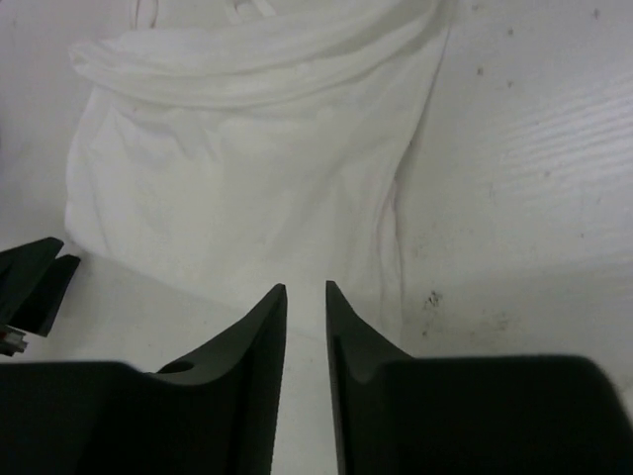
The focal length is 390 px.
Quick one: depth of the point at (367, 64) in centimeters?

Roughly 20.6 cm from the viewpoint.

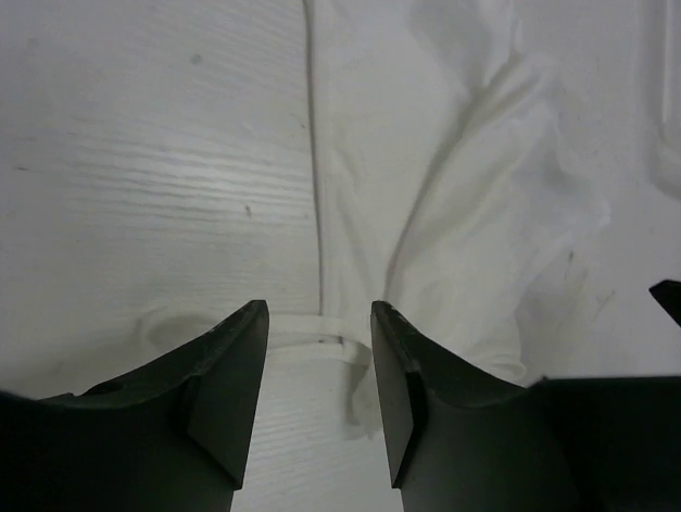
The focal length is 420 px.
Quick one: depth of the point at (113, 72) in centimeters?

Roughly 15.3 cm from the viewpoint.

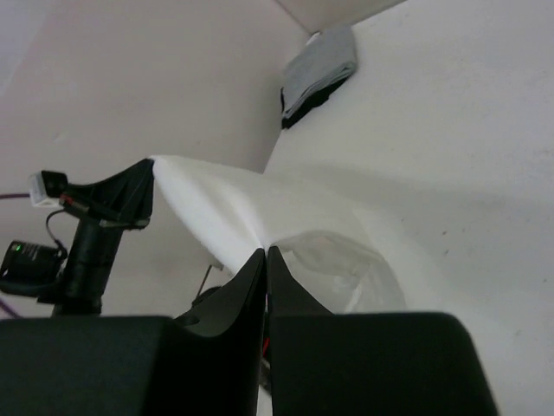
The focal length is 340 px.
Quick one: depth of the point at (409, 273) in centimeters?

Roughly 46.4 cm from the viewpoint.

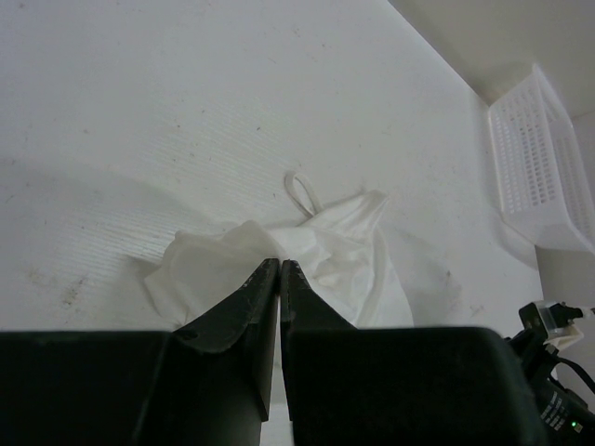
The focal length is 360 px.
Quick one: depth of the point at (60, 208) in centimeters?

Roughly 22.0 cm from the viewpoint.

